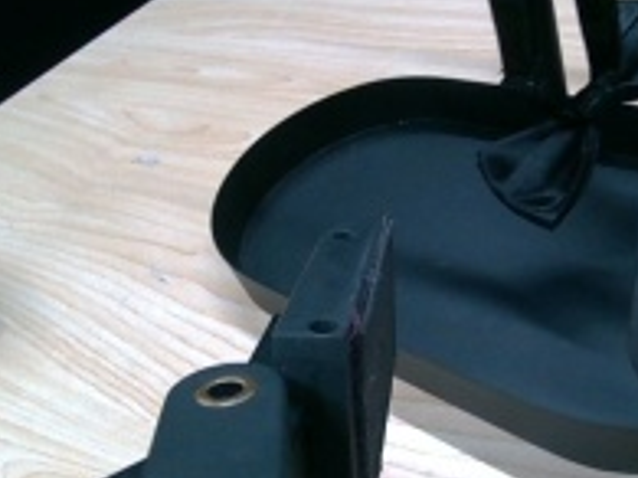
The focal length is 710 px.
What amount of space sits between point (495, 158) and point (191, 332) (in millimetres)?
169

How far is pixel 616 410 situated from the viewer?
0.232m

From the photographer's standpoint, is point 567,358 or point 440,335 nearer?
point 567,358

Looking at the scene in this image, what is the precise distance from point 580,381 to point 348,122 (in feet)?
0.717

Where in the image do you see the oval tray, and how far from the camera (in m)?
(260, 204), 0.401 m

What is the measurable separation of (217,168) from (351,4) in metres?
0.199

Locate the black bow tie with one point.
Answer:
(580,122)

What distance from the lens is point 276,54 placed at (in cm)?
54.8

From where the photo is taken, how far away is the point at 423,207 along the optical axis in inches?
13.80

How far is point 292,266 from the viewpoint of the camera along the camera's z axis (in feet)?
1.164

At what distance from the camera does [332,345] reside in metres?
0.074

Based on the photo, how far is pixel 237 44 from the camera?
0.586 m

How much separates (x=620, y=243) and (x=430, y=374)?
103 millimetres

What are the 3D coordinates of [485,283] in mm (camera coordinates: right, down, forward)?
(72, 19, 298)

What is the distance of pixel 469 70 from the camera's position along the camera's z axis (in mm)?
435

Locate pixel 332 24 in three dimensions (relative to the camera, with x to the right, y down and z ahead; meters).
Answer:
(0.012, -0.163, 0.551)

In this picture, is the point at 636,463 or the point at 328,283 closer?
the point at 328,283

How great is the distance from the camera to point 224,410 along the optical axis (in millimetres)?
69

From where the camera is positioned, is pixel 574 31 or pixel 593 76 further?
pixel 574 31
